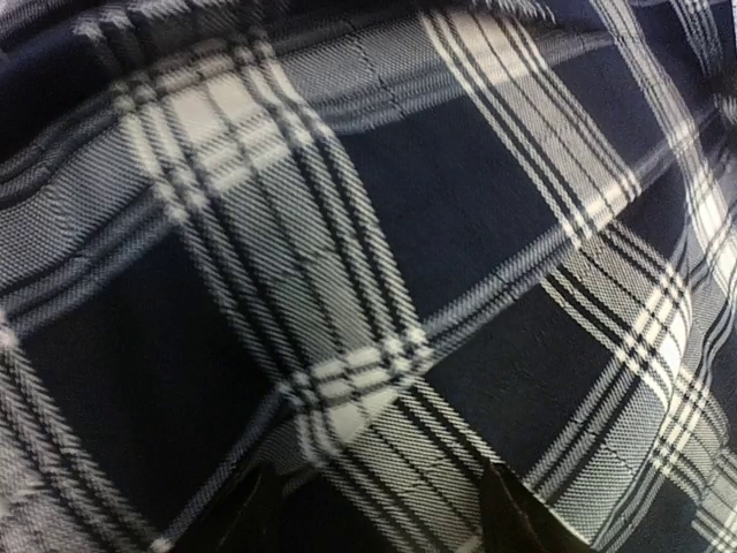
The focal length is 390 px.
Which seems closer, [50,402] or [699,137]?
[50,402]

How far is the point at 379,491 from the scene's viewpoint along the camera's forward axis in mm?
91

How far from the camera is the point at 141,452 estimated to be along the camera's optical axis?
75 mm

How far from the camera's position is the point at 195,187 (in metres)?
0.086

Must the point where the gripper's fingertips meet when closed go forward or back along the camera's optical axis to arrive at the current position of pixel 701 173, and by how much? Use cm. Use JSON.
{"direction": "forward", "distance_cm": 4.9}

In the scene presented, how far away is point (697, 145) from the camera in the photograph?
0.142 meters

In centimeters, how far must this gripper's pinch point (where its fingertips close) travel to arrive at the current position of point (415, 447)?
1.4

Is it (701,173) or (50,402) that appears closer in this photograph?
(50,402)

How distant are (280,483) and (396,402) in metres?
0.036

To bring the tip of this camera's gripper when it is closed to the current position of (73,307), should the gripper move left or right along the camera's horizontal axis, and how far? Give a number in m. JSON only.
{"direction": "left", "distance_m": 0.075}

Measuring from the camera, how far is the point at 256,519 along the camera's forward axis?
0.250 ft

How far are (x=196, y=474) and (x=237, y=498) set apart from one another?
0.015 meters

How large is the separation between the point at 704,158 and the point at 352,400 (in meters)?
0.203

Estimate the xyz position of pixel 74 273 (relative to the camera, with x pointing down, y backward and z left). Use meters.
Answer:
(-0.003, -0.075, 0.074)

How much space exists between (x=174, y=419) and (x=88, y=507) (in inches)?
1.35

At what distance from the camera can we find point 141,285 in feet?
0.269

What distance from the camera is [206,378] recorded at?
0.280ft

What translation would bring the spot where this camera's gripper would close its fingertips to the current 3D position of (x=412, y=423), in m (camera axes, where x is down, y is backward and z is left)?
(-0.018, -0.002, -0.008)

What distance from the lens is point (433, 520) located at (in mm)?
91

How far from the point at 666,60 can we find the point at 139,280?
25.1 centimetres

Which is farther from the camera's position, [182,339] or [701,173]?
[701,173]

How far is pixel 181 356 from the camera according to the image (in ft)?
0.275

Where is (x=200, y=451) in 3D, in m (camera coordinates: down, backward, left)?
(0.040, -0.081, 0.042)

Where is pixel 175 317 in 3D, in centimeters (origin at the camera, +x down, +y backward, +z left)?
(0.8, -8.4, 4.8)
